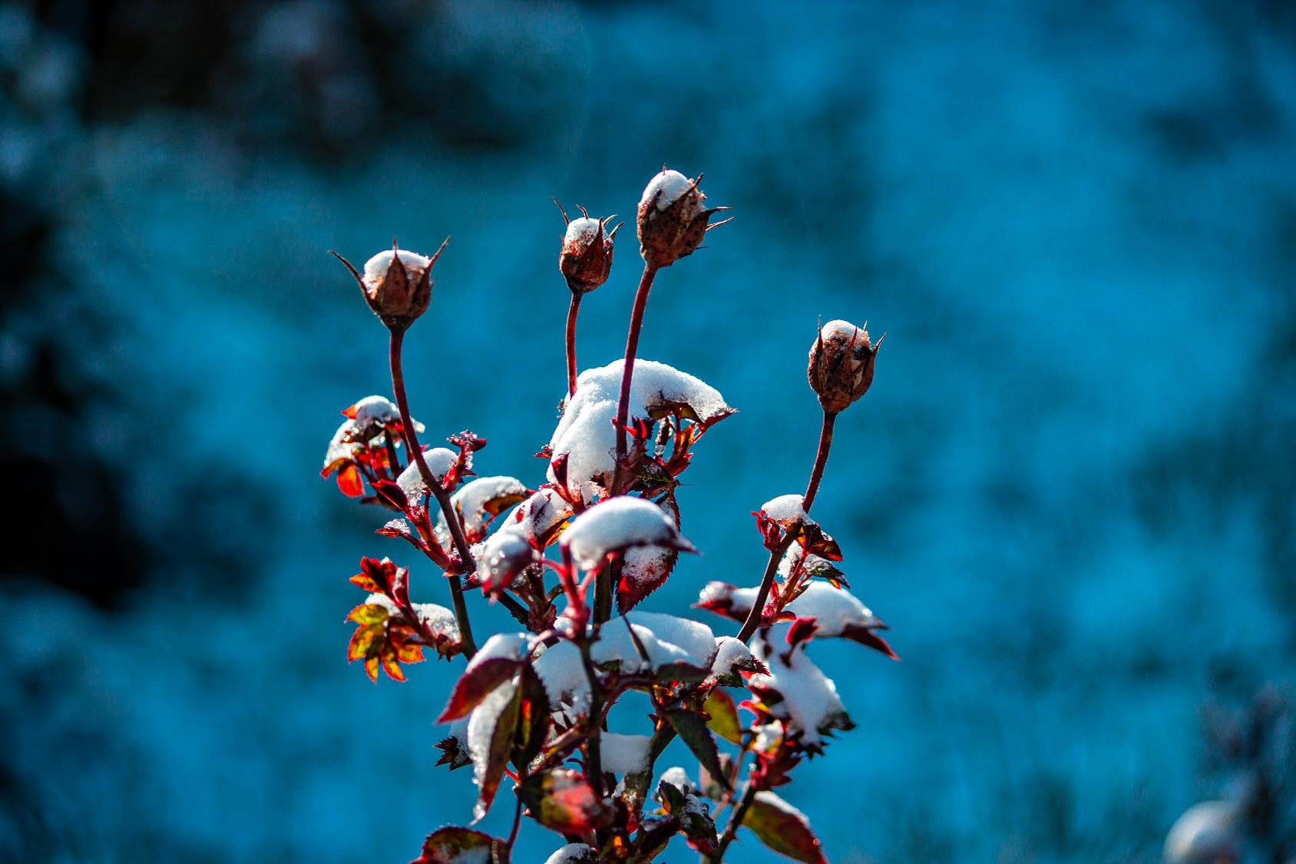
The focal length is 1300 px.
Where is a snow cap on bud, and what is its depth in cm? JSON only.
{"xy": [397, 284], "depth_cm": 36.0}
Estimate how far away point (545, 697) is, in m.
0.333
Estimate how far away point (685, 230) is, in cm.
36.3
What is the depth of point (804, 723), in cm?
34.2
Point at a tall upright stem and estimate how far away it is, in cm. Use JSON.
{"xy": [434, 491], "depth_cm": 37.0}
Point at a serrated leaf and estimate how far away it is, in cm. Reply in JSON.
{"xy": [497, 741], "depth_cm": 32.8}
